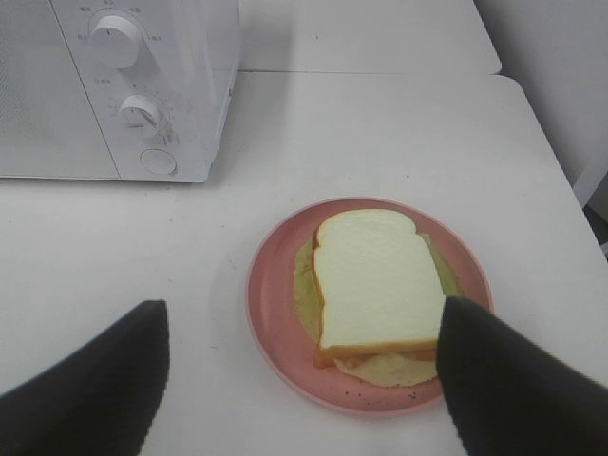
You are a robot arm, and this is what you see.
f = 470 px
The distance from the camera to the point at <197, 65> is 449 millimetres.
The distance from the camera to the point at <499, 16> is 794 millimetres.
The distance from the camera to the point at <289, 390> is 379 millimetres.
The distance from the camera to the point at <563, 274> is 457 millimetres.
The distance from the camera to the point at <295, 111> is 627 millimetres.
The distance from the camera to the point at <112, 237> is 485 millimetres.
